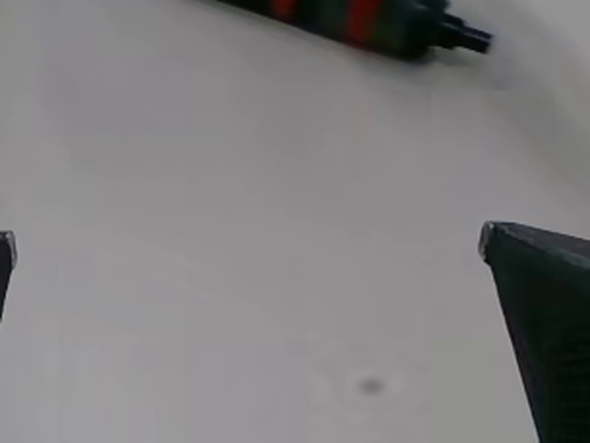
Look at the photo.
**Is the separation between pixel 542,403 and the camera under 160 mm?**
Yes.

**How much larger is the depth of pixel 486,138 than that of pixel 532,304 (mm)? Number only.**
243

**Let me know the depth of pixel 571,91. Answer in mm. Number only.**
367

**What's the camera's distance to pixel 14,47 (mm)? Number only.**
348

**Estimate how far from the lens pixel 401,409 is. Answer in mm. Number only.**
247

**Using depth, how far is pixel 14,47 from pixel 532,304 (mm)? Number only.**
313

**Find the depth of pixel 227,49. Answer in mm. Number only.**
361

